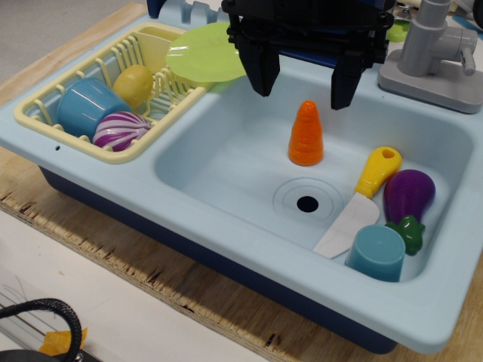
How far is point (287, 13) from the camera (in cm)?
25.5
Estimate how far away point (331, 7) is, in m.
0.26
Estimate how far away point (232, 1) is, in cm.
28.0
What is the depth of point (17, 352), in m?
0.27
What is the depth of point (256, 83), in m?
0.31
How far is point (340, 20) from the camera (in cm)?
25.4
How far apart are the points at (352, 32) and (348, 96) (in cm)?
4.2
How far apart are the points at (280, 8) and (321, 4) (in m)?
0.02
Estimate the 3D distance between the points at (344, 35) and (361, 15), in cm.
2.1
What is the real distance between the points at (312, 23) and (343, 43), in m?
0.03
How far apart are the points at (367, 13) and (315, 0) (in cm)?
3.2
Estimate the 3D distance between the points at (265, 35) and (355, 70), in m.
0.06
